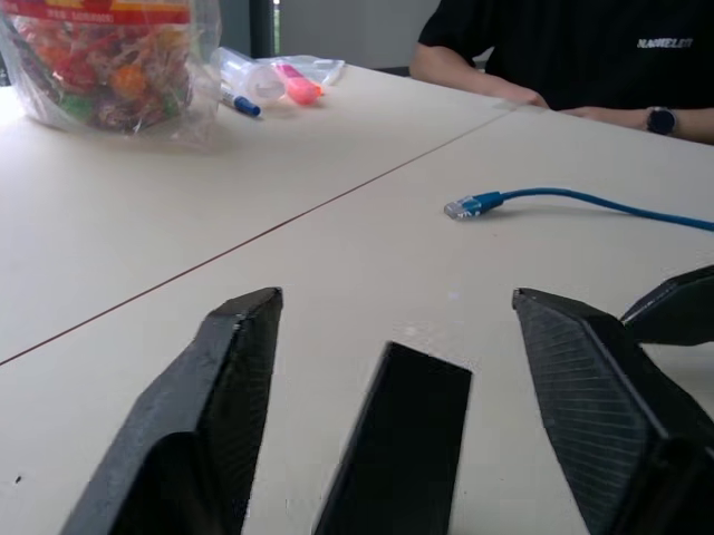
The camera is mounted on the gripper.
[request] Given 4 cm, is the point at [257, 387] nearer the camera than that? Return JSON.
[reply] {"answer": false}
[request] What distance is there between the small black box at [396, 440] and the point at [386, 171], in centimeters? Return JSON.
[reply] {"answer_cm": 25.0}
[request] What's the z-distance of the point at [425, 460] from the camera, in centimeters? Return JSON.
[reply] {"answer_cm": 8.8}
